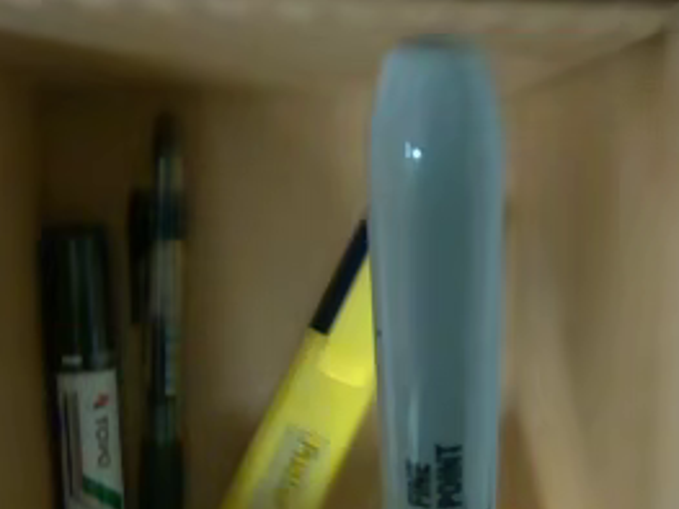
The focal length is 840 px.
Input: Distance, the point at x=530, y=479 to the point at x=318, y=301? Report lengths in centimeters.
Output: roughly 7.9 centimeters
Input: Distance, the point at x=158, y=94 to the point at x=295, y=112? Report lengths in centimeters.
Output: roughly 3.7 centimeters
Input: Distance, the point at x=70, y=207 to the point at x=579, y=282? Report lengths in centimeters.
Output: roughly 13.6 centimeters
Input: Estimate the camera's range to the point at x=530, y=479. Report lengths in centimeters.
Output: Close to 23.4 centimeters.
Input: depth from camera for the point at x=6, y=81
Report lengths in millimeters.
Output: About 206 millimeters.
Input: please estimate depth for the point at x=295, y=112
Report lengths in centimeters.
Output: The point at x=295, y=112 sits about 23.9 centimeters away.
